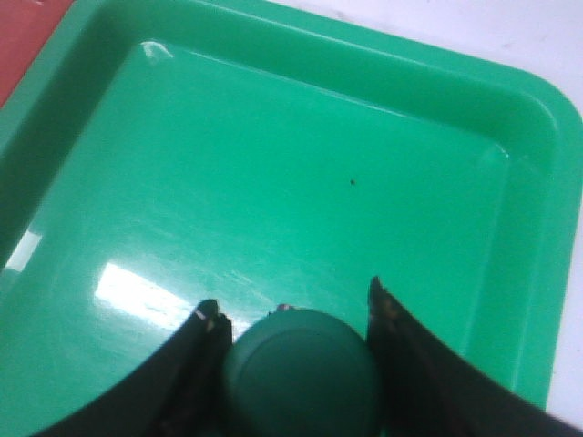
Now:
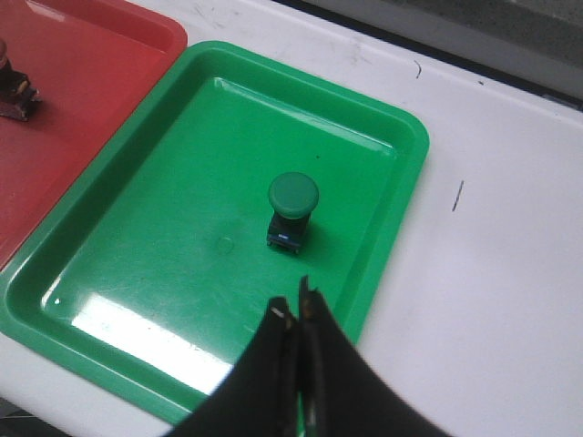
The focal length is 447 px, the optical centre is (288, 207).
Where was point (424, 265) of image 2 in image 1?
out of view
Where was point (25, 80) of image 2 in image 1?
out of view
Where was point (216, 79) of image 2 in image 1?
[147, 45]
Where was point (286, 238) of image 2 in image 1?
hidden
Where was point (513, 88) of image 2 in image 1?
out of view
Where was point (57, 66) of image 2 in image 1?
out of view
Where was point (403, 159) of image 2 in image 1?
[528, 176]
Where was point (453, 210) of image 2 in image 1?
out of view
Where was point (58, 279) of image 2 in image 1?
out of view
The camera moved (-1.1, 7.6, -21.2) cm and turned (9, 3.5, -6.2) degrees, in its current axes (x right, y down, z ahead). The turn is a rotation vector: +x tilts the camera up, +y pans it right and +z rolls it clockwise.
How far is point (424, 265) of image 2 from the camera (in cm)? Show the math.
Match in image 1: out of view, so can't triangulate
Depth ≈ 39.4 cm
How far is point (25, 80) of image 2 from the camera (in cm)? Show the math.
Match in image 1: out of view, so can't triangulate
Depth ≈ 41.0 cm
